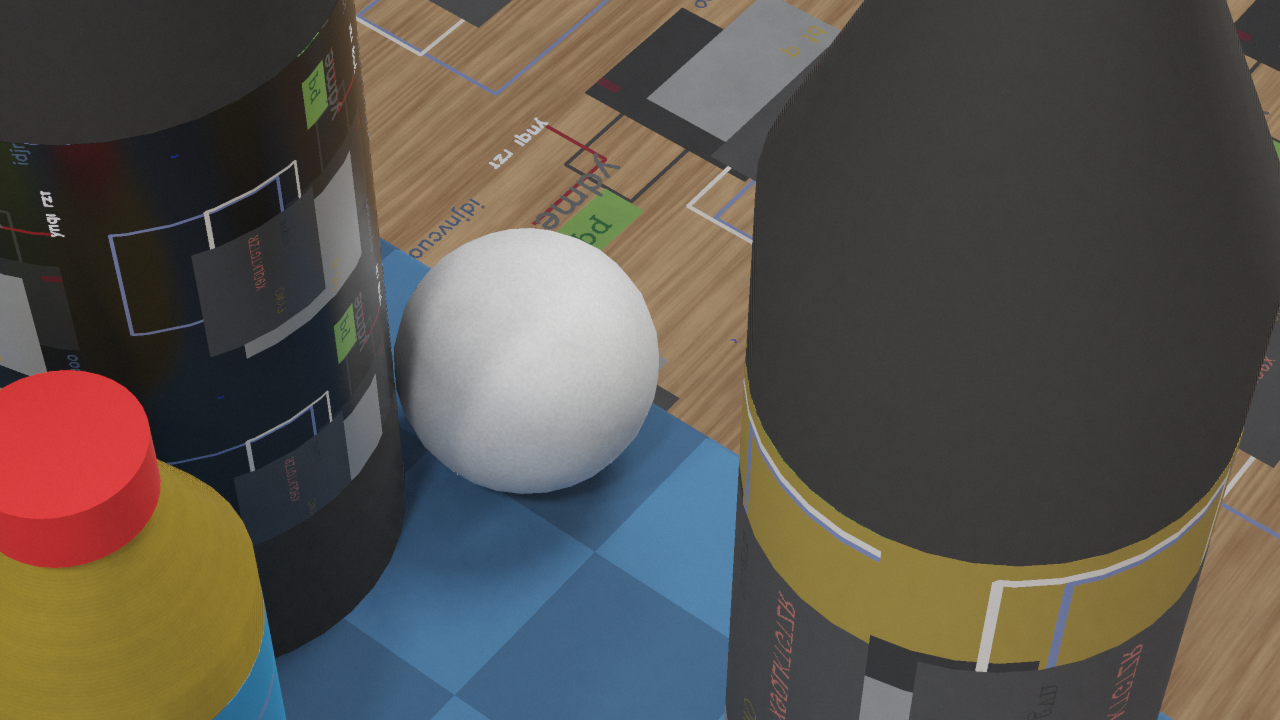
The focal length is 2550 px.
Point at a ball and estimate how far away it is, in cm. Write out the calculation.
Location: (526, 361)
Edges: (433, 267), (619, 454)
Size in pixels = √((619 − 433)² + (454 − 267)²) = 264 px
Real size ≈ 5.5 cm
Distance = focal length × real size / size in pixels = 2550 × 5.5 / 264 = 53.1 cm
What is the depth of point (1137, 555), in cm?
36.9
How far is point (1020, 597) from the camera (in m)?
0.37
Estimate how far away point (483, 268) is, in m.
0.53
